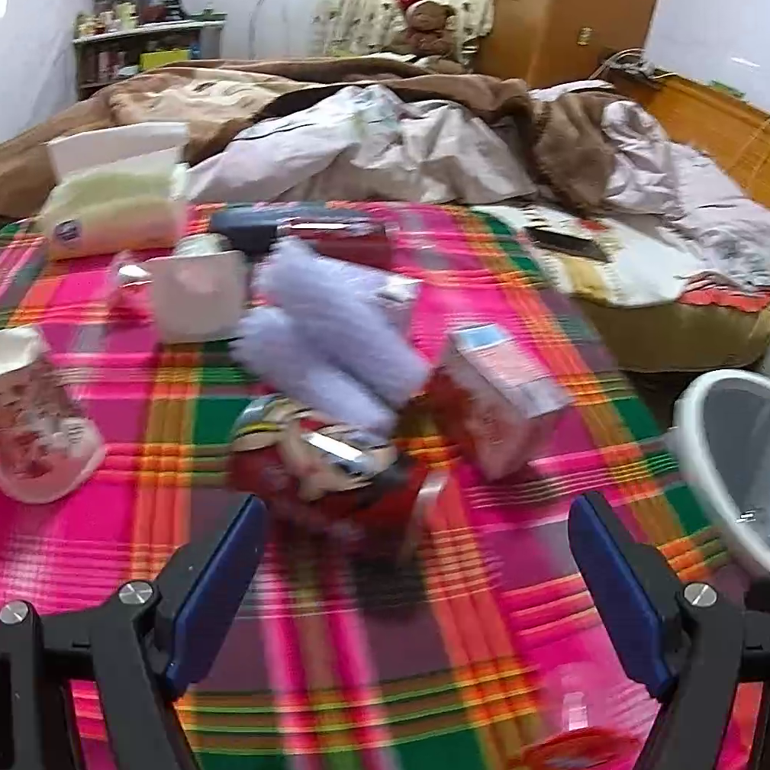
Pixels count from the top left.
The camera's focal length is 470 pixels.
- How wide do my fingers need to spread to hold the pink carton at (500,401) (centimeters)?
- My estimate is 7.4 centimeters.
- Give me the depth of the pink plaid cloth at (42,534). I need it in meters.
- Approximately 0.167 meters.
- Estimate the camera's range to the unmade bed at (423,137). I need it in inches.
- Roughly 29.4 inches from the viewpoint.
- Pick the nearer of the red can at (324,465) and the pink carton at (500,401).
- The red can sits closer.
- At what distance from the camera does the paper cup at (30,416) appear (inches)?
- It's roughly 6.3 inches from the lens.
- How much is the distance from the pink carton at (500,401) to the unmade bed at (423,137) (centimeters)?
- About 67.0 centimeters apart.
